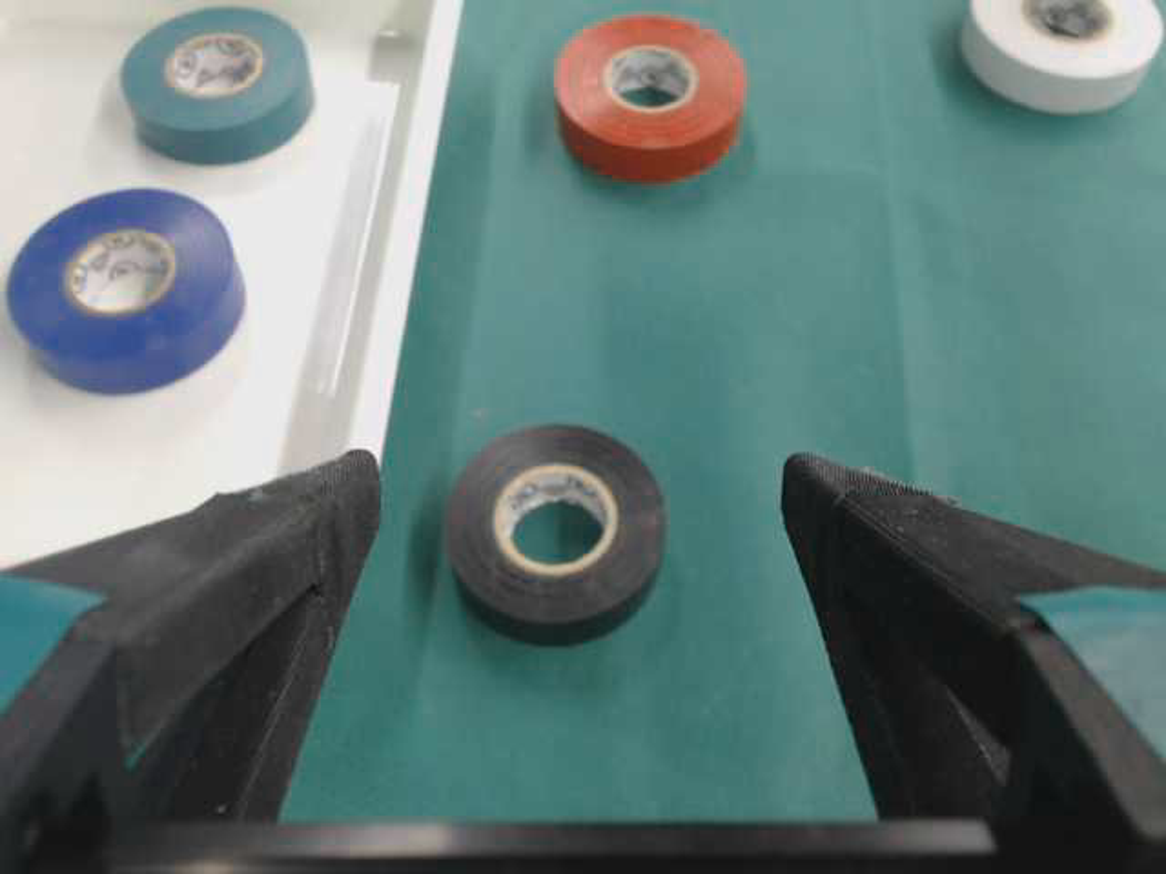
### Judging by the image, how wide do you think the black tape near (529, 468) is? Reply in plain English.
It measures about 6.4 cm.

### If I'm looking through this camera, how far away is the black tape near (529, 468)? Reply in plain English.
Estimated at 35.3 cm.

